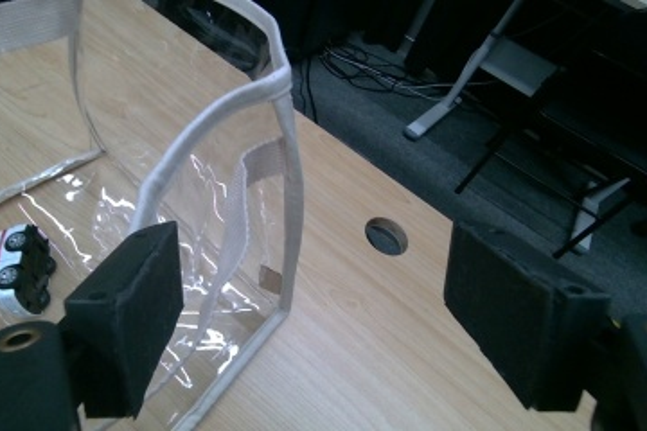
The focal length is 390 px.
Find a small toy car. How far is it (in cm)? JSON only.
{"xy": [17, 264], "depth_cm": 25.9}
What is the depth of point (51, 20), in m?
0.245
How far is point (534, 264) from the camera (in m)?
0.073
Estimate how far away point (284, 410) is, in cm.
28.6
